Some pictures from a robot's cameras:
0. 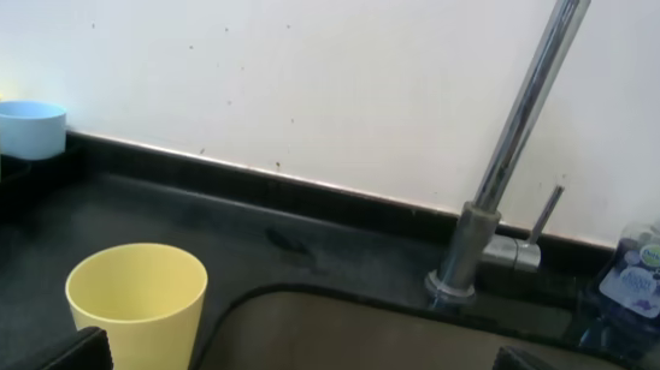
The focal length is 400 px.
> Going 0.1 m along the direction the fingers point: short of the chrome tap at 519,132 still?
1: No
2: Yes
2
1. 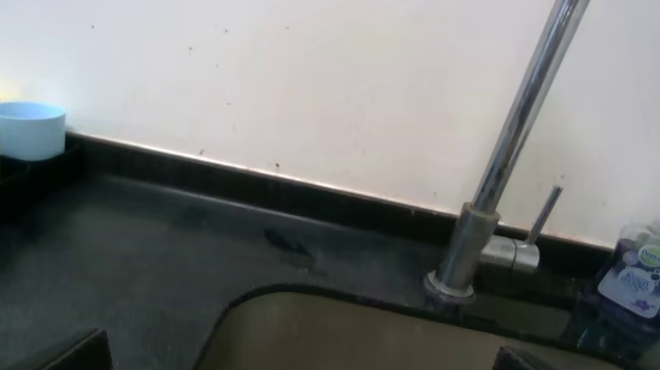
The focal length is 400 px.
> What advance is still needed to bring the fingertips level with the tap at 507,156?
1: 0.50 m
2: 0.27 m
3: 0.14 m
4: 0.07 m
2
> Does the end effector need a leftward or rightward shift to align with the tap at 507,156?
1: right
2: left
1
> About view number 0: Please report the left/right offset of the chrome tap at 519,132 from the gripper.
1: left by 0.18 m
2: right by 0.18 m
2
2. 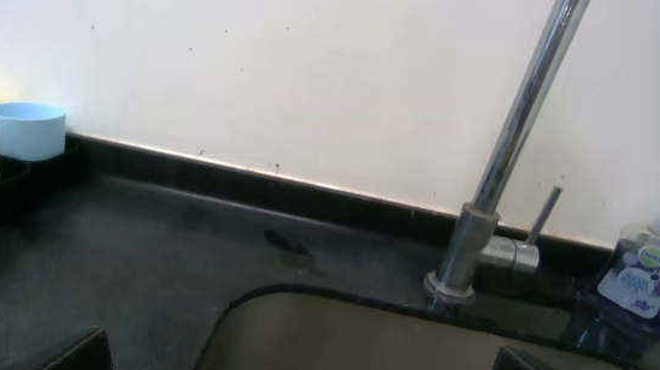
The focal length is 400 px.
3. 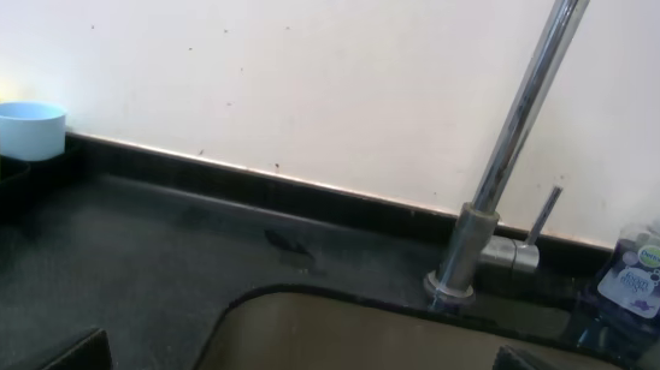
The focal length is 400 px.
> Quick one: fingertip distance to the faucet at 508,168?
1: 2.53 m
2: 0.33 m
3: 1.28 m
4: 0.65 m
2
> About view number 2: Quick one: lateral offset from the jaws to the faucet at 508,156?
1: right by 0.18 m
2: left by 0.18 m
1
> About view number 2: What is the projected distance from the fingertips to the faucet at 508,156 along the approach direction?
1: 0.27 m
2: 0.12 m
1
